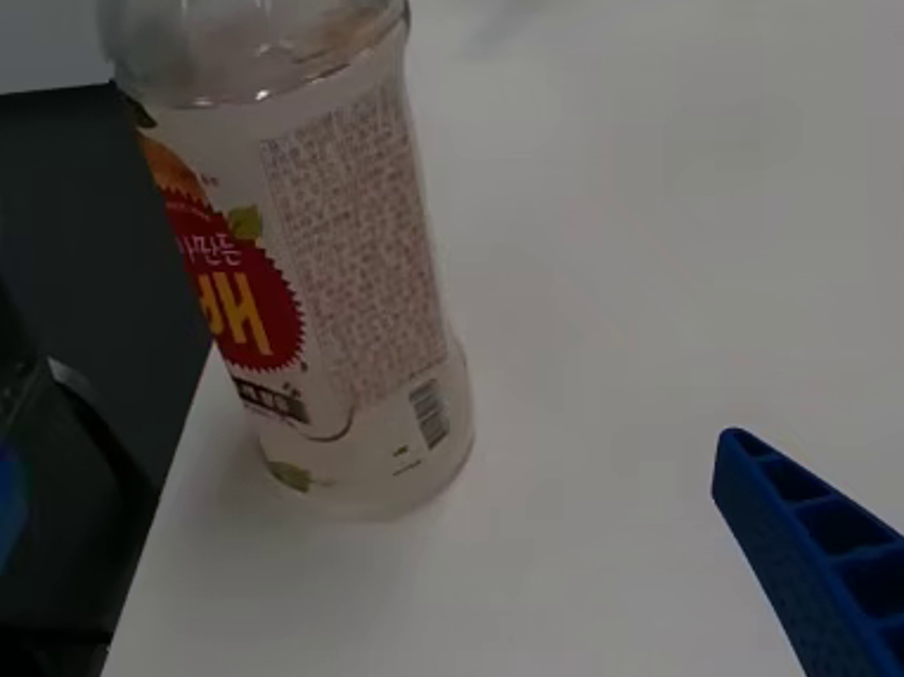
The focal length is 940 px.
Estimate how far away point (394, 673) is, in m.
0.22
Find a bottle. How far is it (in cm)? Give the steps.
Pixel: (256, 41)
Opposite edges: (139, 128), (400, 79)
Size in pixels = sqrt((400 - 139)^2 + (128 - 79)^2) = 266 px
Physical size ≈ 5.6 cm
Depth = focal length * physical size / size in pixels = 940 * 5.6 / 266 = 19.8 cm
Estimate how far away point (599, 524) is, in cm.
24.4
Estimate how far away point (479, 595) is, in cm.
23.2
